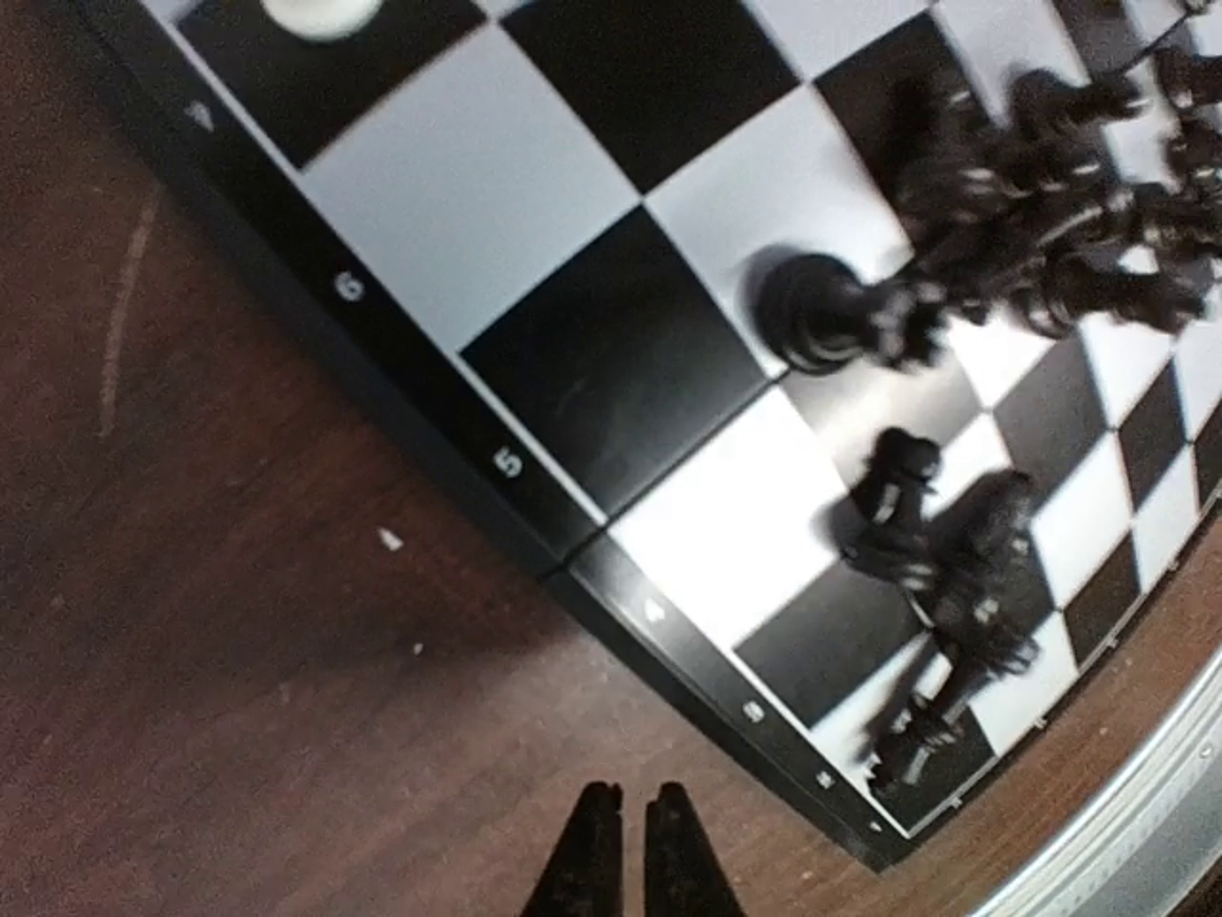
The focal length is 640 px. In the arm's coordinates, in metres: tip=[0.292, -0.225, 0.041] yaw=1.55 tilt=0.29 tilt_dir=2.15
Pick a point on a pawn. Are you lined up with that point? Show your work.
Pawn: pixel (821, 319)
Spot straight below the gripper: (595, 699)
Error right in the image ≈ 0.029 m
Error up in the image ≈ 0.075 m
Image right, in the arm's axes = (cos(yaw), sin(yaw)) = (cos(1.55), sin(1.55)) = (0.021, 1.000)
Image up, in the arm's axes = (-sin(yaw), cos(yaw)) = (-1.000, 0.021)
Move = error right × image right + error up × image up = 0.029 × (0.021, 1.000) + 0.075 × (-1.000, 0.021) = (-0.074, 0.031) m
New position = tip + move = (0.292, -0.225) + (-0.074, 0.031) = (0.218, -0.194) m
Length of the move = √((-0.074)² + 0.031²) = 0.080 m
Lined up (within 0.02 m)? 0.080 ≥ 0.02, so no
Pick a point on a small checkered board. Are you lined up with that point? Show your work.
Small checkered board: pixel (527, 199)
Spot straight below the gripper: (595, 699)
Error right in the image ≈ -0.012 m
Error up in the image ≈ 0.090 m
Image right, in the arm's axes = (cos(yaw), sin(yaw)) = (cos(1.55), sin(1.55)) = (0.021, 1.000)
Image up, in the arm's axes = (-sin(yaw), cos(yaw)) = (-1.000, 0.021)
Move = error right × image right + error up × image up = -0.012 × (0.021, 1.000) + 0.090 × (-1.000, 0.021) = (-0.090, -0.010) m
New position = tip + move = (0.292, -0.225) + (-0.090, -0.010) = (0.202, -0.235) m
Length of the move = √((-0.090)² + (-0.010)²) = 0.091 m
Lined up (within 0.02 m)? 0.091 ≥ 0.02, so no
